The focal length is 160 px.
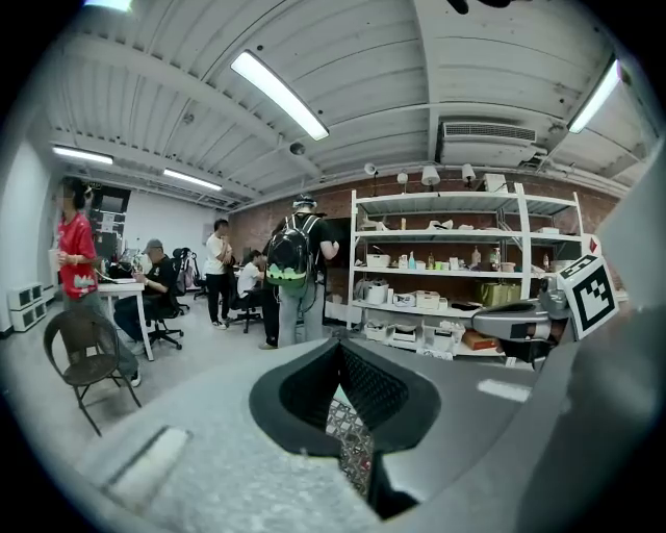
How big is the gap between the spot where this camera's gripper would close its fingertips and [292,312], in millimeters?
1302

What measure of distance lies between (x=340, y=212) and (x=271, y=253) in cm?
183.5

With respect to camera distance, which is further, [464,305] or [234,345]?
[234,345]

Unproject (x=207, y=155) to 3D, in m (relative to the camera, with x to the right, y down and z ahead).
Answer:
(-2.208, -1.867, 1.961)

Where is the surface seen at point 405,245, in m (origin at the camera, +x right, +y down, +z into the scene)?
(1.011, -0.257, 2.143)

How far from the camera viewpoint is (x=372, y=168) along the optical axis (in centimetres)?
175.8

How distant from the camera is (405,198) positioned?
160.3 cm

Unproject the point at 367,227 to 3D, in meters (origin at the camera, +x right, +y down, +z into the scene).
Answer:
(0.407, -0.441, 1.899)

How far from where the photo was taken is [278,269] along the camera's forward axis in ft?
3.369

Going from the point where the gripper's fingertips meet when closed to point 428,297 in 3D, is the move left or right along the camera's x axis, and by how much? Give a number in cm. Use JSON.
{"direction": "right", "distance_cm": 96.7}

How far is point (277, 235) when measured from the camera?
1070 mm

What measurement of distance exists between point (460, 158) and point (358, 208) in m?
1.619

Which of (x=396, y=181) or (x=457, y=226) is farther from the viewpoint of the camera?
(x=396, y=181)

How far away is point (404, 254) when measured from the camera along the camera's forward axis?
2.149 meters

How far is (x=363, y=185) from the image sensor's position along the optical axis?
2454 millimetres

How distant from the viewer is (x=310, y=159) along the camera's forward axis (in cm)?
246.7

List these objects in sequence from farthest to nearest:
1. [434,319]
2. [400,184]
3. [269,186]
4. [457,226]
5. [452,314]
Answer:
[269,186] → [400,184] → [457,226] → [434,319] → [452,314]

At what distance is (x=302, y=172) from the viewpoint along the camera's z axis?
9.245 ft

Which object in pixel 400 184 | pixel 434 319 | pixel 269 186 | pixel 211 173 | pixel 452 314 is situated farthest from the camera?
pixel 269 186

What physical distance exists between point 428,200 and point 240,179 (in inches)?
142.58

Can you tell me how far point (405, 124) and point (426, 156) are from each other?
2.570 ft

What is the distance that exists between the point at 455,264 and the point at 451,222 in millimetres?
457

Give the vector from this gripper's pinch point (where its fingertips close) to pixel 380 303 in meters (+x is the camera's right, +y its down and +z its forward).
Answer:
(0.501, 0.402, 1.588)

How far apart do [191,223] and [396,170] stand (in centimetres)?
497.4

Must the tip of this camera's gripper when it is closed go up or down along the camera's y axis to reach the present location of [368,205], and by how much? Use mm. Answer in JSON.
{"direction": "up", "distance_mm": 804}

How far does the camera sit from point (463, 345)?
1.328m
